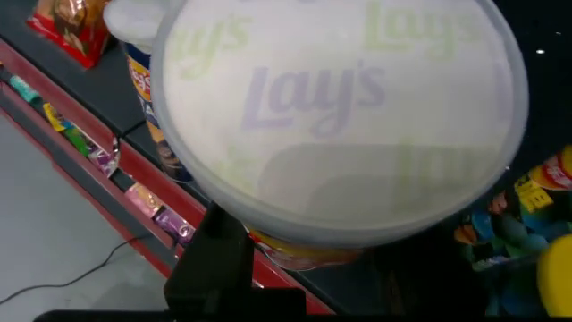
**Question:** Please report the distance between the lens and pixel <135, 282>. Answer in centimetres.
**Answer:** 112.6 centimetres

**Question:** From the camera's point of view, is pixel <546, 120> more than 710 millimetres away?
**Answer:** no

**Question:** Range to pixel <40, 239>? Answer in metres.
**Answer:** 1.063 metres

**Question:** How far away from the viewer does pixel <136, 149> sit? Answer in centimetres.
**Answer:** 40.7 centimetres

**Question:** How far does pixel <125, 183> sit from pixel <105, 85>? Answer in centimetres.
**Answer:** 43.6 centimetres

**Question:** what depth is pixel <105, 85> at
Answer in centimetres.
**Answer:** 47.2 centimetres

